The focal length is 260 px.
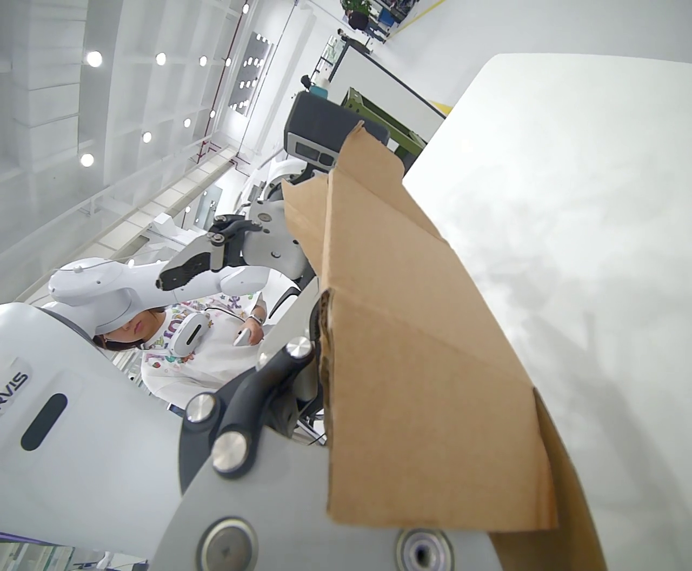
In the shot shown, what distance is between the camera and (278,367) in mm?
74

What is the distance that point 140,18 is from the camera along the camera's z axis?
11.154 feet

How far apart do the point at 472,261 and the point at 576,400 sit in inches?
7.01

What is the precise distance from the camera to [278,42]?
5.017 meters

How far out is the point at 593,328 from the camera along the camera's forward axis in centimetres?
17.9

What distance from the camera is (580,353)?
0.591 feet

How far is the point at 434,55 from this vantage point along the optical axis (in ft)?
7.753

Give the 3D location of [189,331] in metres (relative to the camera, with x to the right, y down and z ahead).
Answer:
(-0.488, 0.209, 0.813)

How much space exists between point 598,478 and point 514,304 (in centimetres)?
14.4

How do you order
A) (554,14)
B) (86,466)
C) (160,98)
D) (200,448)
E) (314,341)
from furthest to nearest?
1. (160,98)
2. (554,14)
3. (86,466)
4. (314,341)
5. (200,448)

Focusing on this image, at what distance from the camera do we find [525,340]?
0.223 m

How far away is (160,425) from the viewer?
0.385m

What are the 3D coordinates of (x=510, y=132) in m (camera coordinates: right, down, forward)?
(0.229, -0.180, 0.337)

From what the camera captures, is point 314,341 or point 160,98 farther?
point 160,98

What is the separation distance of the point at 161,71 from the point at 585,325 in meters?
6.156

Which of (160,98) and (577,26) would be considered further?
(160,98)

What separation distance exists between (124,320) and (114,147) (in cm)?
535.0

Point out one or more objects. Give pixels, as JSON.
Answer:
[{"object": "cardboard panel", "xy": [411, 352]}]
